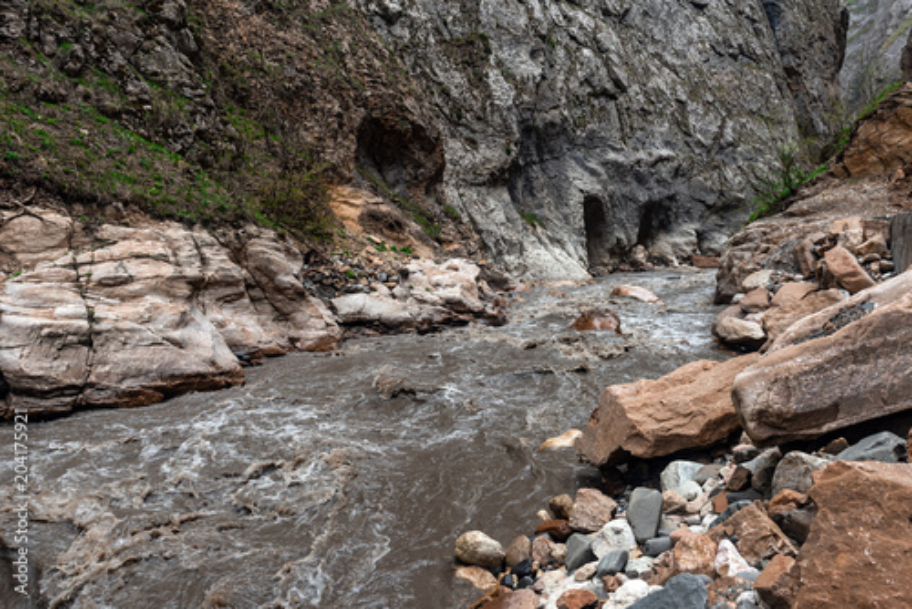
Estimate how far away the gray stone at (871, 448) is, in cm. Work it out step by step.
Endpoints: (836, 455), (905, 455)
Actual size ≈ 35.8 cm
Size in the image = 905 - 836 = 69 px
Focal length ≈ 490 px
Distance = focal length · actual size / size in the image = 490 · 35.8 / 69 = 254.2 cm
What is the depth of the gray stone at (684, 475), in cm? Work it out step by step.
Endpoints: (660, 482), (702, 464)
Actual size ≈ 35.1 cm
Size in the image = √((702 - 660)² + (482 - 464)²) = 46 px
Distance = focal length · actual size / size in the image = 490 · 35.1 / 46 = 373.9 cm
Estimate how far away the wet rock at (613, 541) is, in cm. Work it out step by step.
Endpoints: (591, 543), (633, 532)
Actual size ≈ 27.7 cm
Size in the image = √((633 - 591)² + (543 - 532)²) = 43 px
Distance = focal length · actual size / size in the image = 490 · 27.7 / 43 = 315.7 cm
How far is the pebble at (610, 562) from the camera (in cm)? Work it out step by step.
Endpoints: (596, 566), (628, 560)
Actual size ≈ 18.8 cm
Size in the image = √((628 - 596)² + (566 - 560)²) = 33 px
Distance = focal length · actual size / size in the image = 490 · 18.8 / 33 = 279.2 cm
